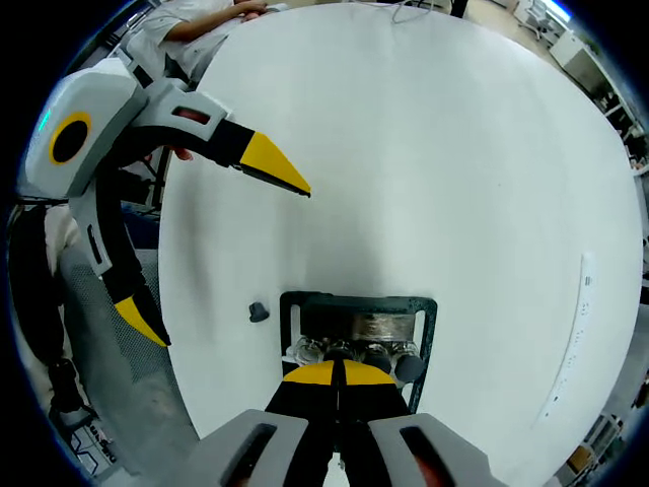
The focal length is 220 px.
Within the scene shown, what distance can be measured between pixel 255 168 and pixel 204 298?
16.6cm

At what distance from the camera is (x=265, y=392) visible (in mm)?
194

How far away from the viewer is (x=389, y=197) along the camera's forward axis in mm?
177

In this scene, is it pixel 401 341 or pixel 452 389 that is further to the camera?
pixel 452 389

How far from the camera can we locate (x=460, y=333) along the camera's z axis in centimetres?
17.1

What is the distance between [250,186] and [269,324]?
0.443 ft

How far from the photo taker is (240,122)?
0.634ft

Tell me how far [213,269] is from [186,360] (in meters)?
0.140

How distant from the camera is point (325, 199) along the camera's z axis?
18.3 centimetres

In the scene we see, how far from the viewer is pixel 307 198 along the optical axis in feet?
0.607

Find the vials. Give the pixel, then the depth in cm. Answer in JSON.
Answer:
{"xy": [350, 351], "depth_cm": 13.1}

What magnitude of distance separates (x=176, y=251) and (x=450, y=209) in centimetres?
29.5

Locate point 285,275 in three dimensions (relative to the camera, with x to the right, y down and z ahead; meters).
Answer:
(-0.044, 0.015, 0.188)

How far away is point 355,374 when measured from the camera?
3.46 inches

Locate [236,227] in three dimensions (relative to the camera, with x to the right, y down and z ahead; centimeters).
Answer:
(-9.6, -3.0, 19.4)

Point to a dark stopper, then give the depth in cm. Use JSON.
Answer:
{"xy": [406, 366], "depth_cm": 11.5}

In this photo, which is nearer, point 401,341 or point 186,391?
point 401,341

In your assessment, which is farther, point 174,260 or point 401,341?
point 174,260

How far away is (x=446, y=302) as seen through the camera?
17.2cm
